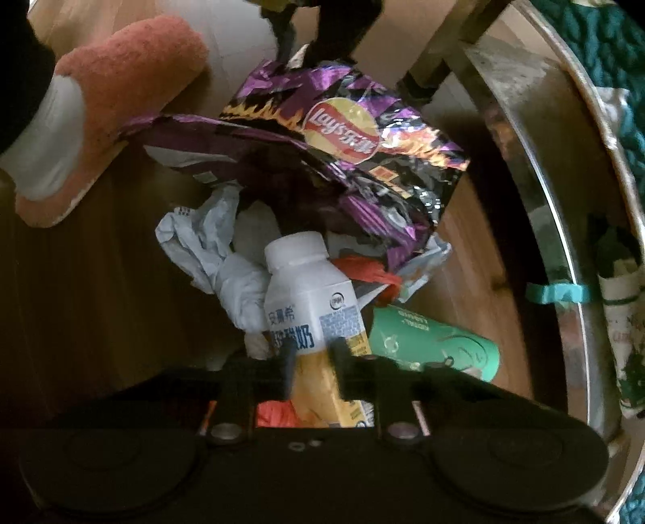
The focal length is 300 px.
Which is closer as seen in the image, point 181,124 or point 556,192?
point 181,124

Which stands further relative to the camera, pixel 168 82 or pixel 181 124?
pixel 168 82

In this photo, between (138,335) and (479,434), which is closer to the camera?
(479,434)

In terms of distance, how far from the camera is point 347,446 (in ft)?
0.17

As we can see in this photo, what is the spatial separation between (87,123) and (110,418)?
0.26 metres

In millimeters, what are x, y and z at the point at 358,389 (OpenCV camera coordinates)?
(13, 39, 93)

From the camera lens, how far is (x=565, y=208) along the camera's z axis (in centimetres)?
19.9

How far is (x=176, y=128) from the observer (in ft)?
0.49

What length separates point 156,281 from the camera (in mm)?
238

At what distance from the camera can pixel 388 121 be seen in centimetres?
24.5

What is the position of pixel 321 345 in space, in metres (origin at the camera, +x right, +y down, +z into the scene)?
(0.002, 0.033, 0.130)

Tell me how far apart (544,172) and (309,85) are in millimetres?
228

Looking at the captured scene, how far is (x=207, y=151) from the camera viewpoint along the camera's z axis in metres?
0.15

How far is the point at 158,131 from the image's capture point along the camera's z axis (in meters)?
0.15

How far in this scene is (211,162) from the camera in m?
0.17

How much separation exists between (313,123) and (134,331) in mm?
245

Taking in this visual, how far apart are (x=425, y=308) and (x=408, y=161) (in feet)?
0.46
